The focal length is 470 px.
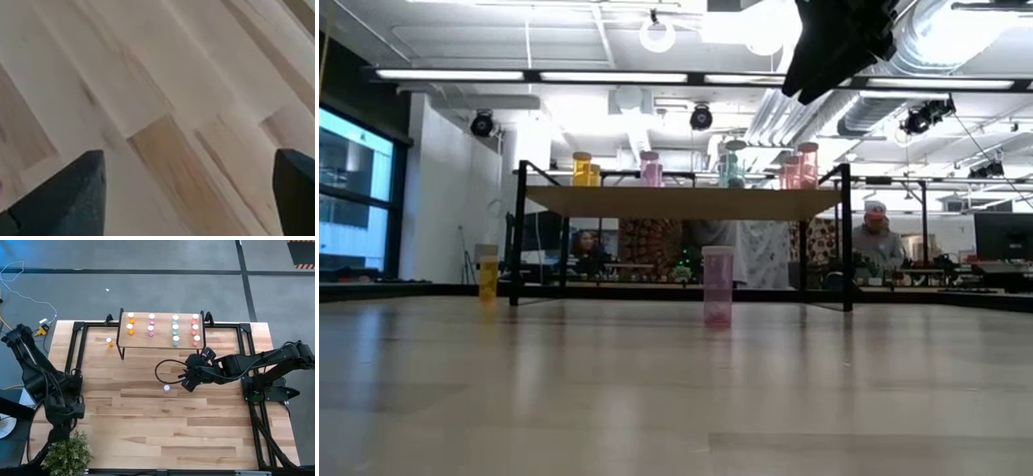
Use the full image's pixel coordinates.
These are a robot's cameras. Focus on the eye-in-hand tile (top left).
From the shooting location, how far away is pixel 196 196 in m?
0.33

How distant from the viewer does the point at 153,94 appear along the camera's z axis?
0.35 metres

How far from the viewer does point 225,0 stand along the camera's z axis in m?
0.39

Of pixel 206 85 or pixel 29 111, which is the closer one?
pixel 29 111

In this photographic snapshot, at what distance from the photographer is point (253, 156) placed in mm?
346

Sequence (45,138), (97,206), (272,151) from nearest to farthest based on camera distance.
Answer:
(97,206) → (45,138) → (272,151)

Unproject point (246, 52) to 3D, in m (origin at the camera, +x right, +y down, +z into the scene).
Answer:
(0.072, -0.053, 0.373)

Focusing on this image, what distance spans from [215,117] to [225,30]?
0.08 m

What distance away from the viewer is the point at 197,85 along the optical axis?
356 millimetres

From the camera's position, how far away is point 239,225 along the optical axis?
0.33 meters

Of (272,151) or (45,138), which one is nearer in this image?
(45,138)

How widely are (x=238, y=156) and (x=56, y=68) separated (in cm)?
14.7

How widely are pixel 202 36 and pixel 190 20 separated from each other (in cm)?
1.6

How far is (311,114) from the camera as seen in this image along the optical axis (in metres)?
0.37

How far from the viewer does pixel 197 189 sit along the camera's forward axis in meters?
0.33

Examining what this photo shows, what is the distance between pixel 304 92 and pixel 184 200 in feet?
0.44

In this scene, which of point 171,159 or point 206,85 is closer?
point 171,159

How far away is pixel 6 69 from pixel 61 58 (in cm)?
4.0

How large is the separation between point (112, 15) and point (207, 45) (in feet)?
0.26

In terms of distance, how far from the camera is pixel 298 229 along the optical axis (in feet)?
0.31

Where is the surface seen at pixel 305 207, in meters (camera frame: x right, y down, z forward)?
(0.028, 0.017, 0.090)

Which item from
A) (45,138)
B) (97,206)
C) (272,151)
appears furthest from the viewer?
(272,151)

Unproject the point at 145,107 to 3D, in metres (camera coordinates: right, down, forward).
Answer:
(-0.008, -0.008, 0.342)
